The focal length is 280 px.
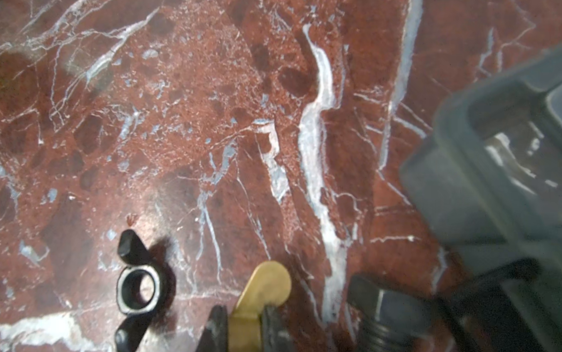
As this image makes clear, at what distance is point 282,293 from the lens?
10.2cm

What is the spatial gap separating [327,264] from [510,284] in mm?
53

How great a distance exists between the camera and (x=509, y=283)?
3.18 inches

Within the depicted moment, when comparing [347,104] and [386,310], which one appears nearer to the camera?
[386,310]

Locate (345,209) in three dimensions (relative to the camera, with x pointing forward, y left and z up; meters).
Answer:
(0.121, -0.025, -0.012)

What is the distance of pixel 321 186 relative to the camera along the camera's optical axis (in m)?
0.124

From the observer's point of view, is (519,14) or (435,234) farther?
(519,14)

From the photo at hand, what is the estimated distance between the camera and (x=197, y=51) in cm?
14.2

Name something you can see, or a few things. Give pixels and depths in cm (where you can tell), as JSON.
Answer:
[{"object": "dark grey organizer case", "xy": [500, 147]}, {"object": "red marble tabletop", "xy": [154, 78], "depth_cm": 13.8}, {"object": "black hex bolt", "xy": [385, 323], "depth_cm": 8.9}, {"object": "brass wing nut", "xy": [266, 281], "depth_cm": 10.1}, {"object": "black wing nut", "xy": [136, 293], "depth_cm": 11.2}]

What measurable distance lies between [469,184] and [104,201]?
13.6cm

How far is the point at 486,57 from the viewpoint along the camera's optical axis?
0.139 metres

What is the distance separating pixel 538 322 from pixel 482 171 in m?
0.036

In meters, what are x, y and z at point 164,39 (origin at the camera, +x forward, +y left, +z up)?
(0.145, 0.065, 0.071)

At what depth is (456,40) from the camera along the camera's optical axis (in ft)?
0.463

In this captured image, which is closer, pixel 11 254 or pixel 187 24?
pixel 11 254

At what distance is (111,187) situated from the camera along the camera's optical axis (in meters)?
0.123

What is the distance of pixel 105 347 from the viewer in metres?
0.107

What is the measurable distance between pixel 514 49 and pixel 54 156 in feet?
0.728
